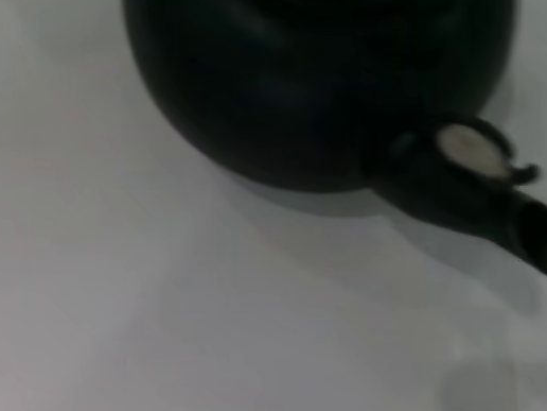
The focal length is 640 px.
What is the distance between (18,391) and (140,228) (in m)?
0.066

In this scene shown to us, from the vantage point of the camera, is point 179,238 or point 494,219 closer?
point 494,219

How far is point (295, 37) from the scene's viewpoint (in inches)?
6.66

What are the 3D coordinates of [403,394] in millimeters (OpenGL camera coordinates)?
(44, -64, -219)

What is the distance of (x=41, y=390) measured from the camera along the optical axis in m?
0.208

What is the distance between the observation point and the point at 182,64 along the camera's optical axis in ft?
0.590

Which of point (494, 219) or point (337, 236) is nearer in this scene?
point (494, 219)

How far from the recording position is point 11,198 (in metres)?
0.227

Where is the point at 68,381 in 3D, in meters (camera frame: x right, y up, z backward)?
(-0.067, -0.058, -0.210)

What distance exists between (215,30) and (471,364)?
0.464 feet

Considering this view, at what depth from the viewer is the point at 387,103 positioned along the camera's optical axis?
0.588ft

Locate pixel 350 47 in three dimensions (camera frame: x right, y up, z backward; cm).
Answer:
(2.0, 4.2, -17.1)

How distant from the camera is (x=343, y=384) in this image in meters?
0.218

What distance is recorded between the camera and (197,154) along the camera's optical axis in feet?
0.783

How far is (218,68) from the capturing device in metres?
0.176

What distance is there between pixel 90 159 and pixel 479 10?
0.140m

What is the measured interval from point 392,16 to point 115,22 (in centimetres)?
12.5

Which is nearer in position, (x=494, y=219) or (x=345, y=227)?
(x=494, y=219)

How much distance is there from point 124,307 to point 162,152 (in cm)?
5.9

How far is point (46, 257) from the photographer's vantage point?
22.2 cm

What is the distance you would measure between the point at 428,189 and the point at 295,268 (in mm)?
69
